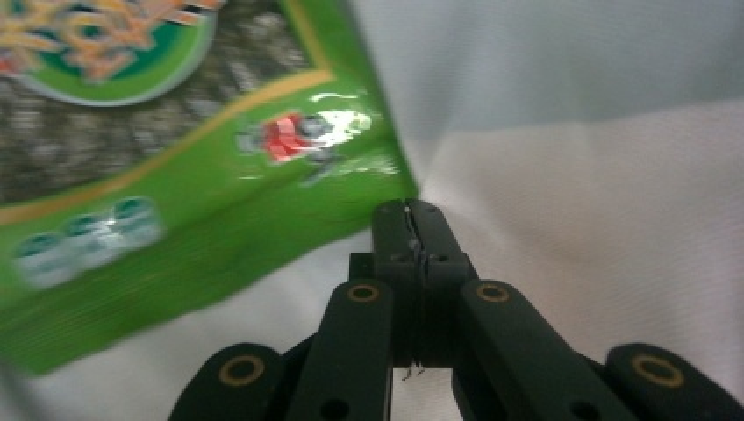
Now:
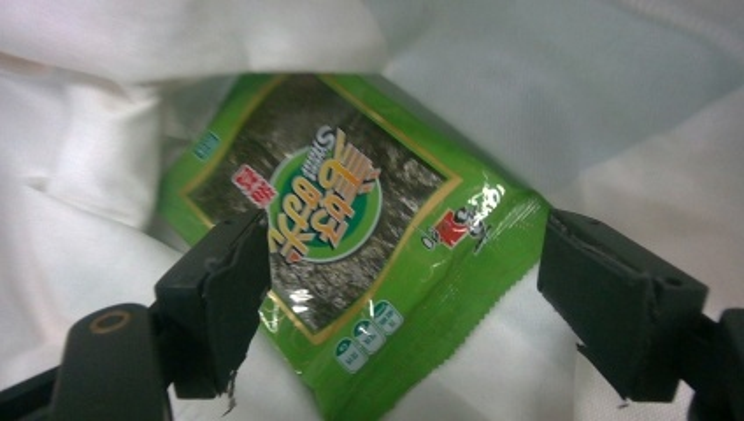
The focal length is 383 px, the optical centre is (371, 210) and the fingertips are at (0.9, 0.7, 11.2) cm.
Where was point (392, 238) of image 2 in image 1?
[194, 114]
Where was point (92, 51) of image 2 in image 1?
out of view
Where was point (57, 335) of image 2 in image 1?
out of view
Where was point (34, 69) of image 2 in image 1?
out of view
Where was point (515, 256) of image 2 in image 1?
[351, 208]
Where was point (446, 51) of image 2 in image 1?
out of view
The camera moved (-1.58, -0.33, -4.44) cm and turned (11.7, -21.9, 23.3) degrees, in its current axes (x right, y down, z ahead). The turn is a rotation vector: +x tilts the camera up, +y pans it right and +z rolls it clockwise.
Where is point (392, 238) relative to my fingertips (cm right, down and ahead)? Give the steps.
Match in image 1: (194, 114)
Lens distortion: small
With the camera's turn undone = (194, 114) rotated by (-11.7, 21.9, -23.3) degrees = (344, 239)
Shift in x = 344 - 392 = -48 px
Pixels from centre = 344 - 371 = -27 px
Depth = (focal length * move right - pixels from centre * move ahead) / shift = (383 * (-1.58) - (-27) * (-4.44)) / (-48) = (-605.14 - 119.88) / (-48) = -725.02 / (-48) = 15.1 cm
Right of the camera = (x - centre x) * depth / focal length = (392 - 371) * 15.1 / 383 = 0.8 cm
Down from the camera = (y - centre y) * depth / focal length = (238 - 210) * 15.1 / 383 = 1.1 cm
From the fingertips = (right, down, depth) - fingertips = (0.8, 1.1, 15.1) - (0.9, 0.7, 11.2) = (-0.1, 0.4, 3.9) cm
Would the fingertips close on that exact spot? no
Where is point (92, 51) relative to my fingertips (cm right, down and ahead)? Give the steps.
Match in image 1: out of view, so can't triangulate
Depth by eye ~ 13.1 cm
Right of the camera ~ -9.7 cm
Down from the camera ~ -5.5 cm
From the fingertips = (right, down, depth) - fingertips = (-9.7, -5.5, 13.1) - (0.9, 0.7, 11.2) = (-10.6, -6.2, 1.9) cm
Would the fingertips close on that exact spot? no
